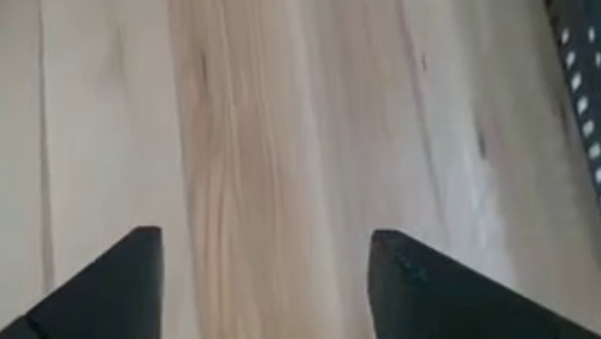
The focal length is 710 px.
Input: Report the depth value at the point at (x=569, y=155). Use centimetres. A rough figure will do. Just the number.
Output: 23
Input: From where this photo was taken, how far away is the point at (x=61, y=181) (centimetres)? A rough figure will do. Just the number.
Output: 22
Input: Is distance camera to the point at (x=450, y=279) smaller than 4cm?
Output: no
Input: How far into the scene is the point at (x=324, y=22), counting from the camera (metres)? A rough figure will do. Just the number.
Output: 0.23
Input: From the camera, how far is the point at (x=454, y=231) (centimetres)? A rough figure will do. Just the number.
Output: 23
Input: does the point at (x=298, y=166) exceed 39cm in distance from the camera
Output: no
